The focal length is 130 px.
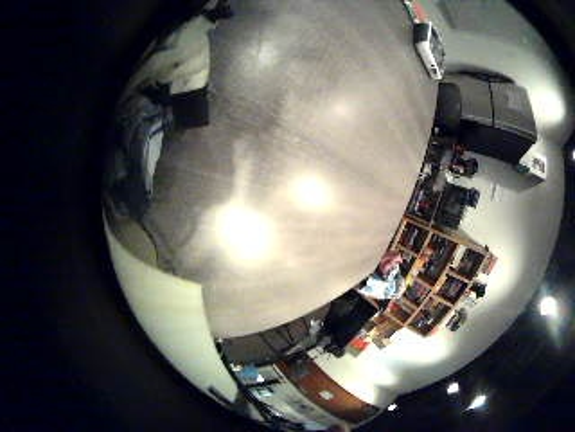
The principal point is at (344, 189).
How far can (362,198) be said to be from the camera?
23.2 centimetres

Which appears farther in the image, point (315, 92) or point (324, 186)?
point (324, 186)

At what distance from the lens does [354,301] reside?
1547 millimetres

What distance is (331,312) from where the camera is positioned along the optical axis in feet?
5.09

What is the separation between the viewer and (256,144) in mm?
101

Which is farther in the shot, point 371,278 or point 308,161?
point 371,278

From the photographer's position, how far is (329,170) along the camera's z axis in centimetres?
16.6

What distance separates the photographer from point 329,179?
0.559 feet

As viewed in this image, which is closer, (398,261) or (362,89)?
(362,89)

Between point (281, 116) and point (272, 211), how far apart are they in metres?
0.10

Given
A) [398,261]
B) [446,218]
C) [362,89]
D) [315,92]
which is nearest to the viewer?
[315,92]

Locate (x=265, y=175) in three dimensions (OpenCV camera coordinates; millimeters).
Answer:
(-75, -14, 115)

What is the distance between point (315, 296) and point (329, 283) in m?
0.04

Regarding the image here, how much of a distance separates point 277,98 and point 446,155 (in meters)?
2.23

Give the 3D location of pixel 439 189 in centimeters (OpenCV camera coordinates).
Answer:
(136.9, -0.6, 171.5)

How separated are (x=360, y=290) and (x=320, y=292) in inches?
43.21

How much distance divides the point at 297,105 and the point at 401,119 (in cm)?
22.5

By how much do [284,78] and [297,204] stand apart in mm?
131

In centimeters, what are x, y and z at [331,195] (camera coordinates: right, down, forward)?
(-1.8, 0.7, 18.1)

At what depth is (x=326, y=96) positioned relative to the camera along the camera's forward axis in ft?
0.43

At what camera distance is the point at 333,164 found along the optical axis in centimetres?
16.8

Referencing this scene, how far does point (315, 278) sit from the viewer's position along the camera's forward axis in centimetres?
21.2

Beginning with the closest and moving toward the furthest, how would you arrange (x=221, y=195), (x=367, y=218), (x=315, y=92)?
1. (x=221, y=195)
2. (x=315, y=92)
3. (x=367, y=218)
